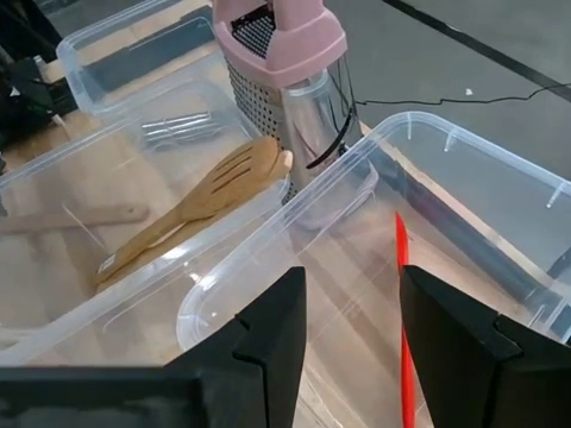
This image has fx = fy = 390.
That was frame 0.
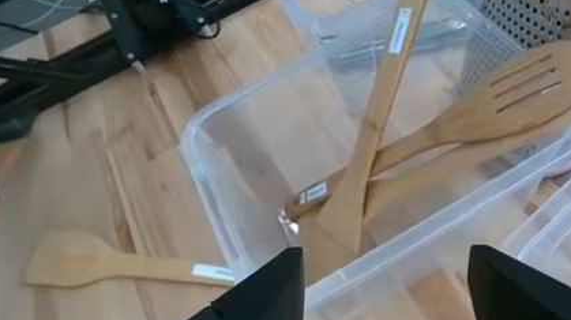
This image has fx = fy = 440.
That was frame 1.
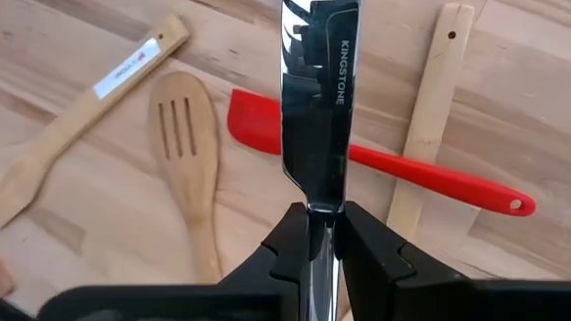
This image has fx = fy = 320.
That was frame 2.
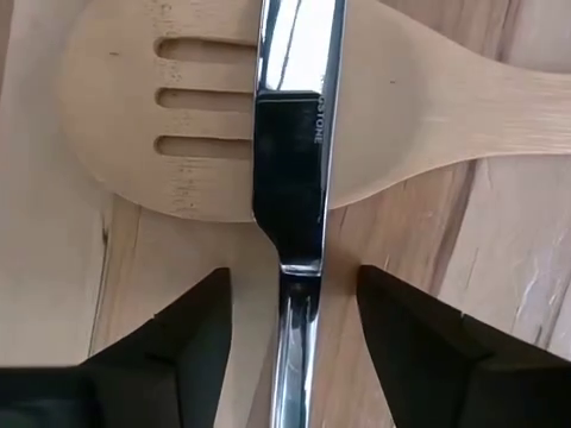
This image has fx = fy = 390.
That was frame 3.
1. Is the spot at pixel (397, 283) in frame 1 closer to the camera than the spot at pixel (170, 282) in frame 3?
No
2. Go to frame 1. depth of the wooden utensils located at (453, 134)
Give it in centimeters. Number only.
31.8
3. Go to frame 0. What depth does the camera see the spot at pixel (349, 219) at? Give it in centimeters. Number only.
44.2
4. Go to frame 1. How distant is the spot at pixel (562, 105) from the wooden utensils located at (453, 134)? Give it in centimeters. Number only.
7.8
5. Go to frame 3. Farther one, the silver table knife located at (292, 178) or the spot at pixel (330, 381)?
spot at pixel (330, 381)
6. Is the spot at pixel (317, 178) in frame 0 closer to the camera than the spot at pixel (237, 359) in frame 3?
No
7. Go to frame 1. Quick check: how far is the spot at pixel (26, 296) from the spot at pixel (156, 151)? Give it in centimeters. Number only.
20.7
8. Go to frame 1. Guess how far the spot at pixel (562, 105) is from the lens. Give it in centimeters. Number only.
26.1
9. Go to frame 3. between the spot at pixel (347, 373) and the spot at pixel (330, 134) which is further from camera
spot at pixel (347, 373)
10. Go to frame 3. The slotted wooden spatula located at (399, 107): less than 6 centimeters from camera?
No
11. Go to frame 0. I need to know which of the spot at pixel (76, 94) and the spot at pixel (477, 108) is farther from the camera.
spot at pixel (477, 108)
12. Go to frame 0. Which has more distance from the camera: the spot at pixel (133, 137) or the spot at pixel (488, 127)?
spot at pixel (488, 127)
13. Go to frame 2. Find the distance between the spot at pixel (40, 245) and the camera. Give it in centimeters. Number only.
32.8
